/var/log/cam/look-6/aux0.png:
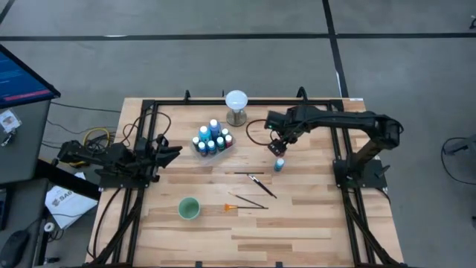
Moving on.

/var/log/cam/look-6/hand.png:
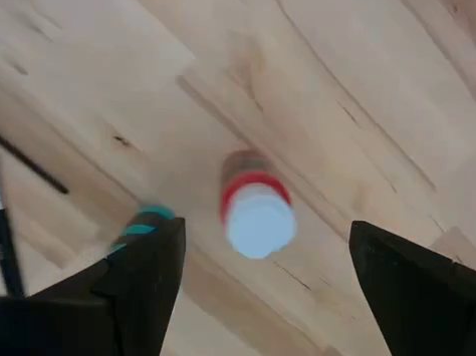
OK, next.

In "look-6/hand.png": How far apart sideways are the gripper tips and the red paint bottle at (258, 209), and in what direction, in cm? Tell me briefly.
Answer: Looks like 0.3 cm left.
